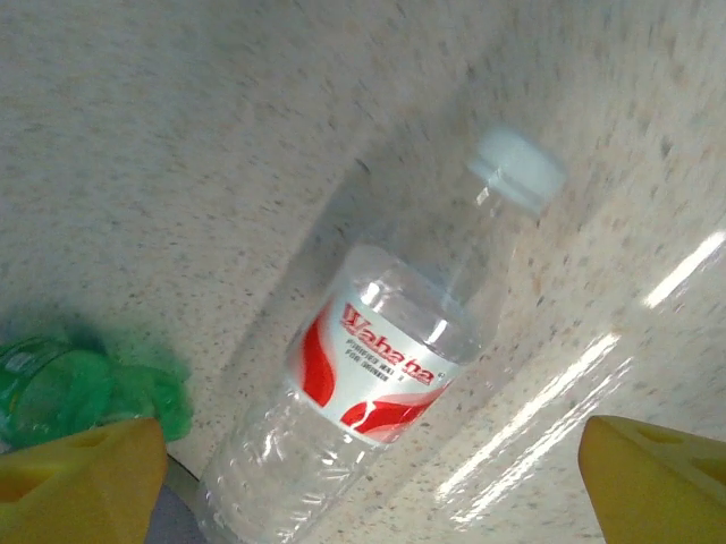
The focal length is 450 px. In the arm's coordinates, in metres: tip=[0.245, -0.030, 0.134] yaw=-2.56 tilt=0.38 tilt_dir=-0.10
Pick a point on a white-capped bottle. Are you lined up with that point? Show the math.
White-capped bottle: pixel (406, 314)
Going straight down, the gripper lands at: (423, 341)
Error right in the image: about -0.006 m
Error up in the image: about 0.007 m
Image right, in the arm's axes = (cos(yaw), sin(yaw)) = (cos(-2.56), sin(-2.56)) = (-0.836, -0.549)
Image up, in the arm's axes = (-sin(yaw), cos(yaw)) = (0.549, -0.836)
Move = error right * image right + error up * image up = -0.006 * (-0.836, -0.549) + 0.007 * (0.549, -0.836) = (0.009, -0.003) m
Target = tip + move = (0.245, -0.030) + (0.009, -0.003) = (0.254, -0.033) m
Distance to move = sqrt(0.009^2 + (-0.003)^2) = 0.009 m
Lined up (within 0.02 m)? 0.009 < 0.02, so yes
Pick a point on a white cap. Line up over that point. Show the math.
White cap: pixel (511, 163)
Going straight down, the gripper lands at: (423, 341)
Error right in the image: about 0.025 m
Error up in the image: about 0.056 m
Image right, in the arm's axes = (cos(yaw), sin(yaw)) = (cos(-2.56), sin(-2.56)) = (-0.836, -0.549)
Image up, in the arm's axes = (-sin(yaw), cos(yaw)) = (0.549, -0.836)
Move = error right * image right + error up * image up = 0.025 * (-0.836, -0.549) + 0.056 * (0.549, -0.836) = (0.010, -0.061) m
Target = tip + move = (0.245, -0.030) + (0.010, -0.061) = (0.255, -0.091) m
Distance to move = sqrt(0.010^2 + (-0.061)^2) = 0.062 m
Lined up to begin with (within 0.02 m)? 0.062 >= 0.02, so no
